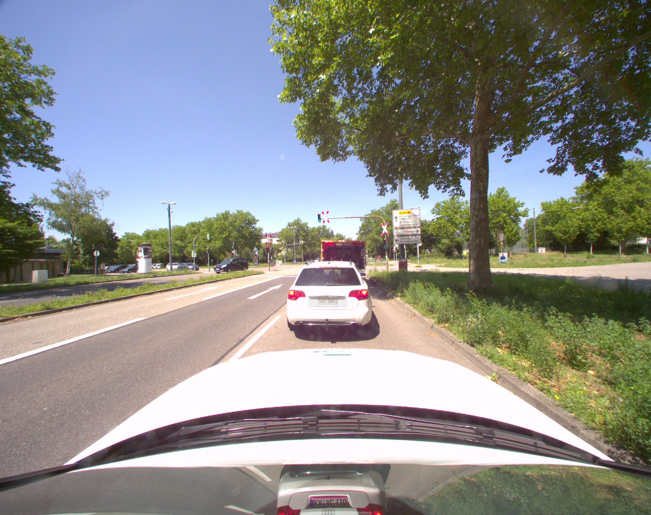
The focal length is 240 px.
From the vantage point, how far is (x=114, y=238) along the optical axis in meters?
37.0

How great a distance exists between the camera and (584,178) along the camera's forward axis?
9307 mm

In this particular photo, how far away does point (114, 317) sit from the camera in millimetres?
6633

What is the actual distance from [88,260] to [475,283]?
4573cm

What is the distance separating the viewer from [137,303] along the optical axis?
29.2ft

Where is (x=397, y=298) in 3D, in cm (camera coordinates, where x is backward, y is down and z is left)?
(-825, 140, -228)

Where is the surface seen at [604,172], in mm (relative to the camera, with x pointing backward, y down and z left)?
(-8729, -2950, -9853)

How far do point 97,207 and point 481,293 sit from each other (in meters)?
45.0

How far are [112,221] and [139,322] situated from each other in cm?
4124

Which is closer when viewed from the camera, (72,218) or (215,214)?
(72,218)

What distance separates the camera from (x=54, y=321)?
6363 mm

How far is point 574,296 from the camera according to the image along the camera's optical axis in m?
6.51

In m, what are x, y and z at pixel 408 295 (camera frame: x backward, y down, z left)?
(-7.61, 1.21, -2.44)

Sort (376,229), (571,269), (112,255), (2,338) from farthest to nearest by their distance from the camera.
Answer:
1. (376,229)
2. (112,255)
3. (571,269)
4. (2,338)

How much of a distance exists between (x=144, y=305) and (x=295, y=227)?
6534 centimetres

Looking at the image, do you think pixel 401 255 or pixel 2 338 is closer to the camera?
pixel 2 338

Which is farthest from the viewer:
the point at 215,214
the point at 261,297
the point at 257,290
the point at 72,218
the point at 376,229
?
the point at 215,214

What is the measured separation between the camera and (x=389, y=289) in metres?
9.86

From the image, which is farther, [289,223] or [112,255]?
[289,223]

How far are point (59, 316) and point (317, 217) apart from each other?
20770 millimetres

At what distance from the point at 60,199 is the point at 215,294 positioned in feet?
118

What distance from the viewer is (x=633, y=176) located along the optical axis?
41.1m

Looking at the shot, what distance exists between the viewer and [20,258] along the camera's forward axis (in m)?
22.3
